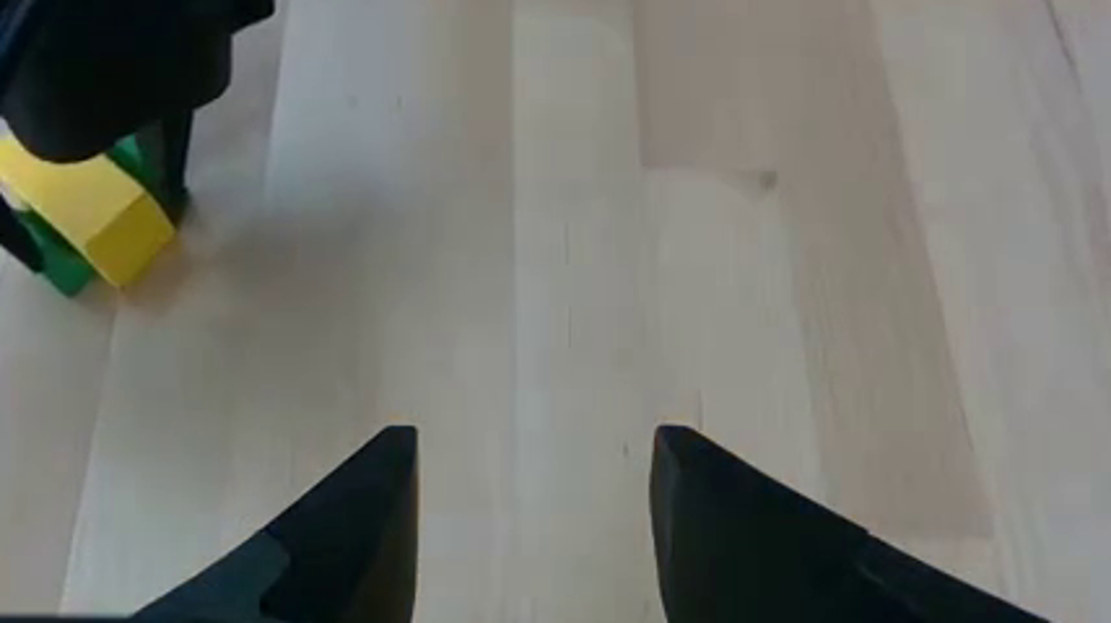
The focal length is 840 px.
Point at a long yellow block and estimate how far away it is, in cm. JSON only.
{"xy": [89, 198], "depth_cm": 28.1}
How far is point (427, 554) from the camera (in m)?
0.26
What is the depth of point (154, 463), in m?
0.27
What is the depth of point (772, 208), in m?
0.30
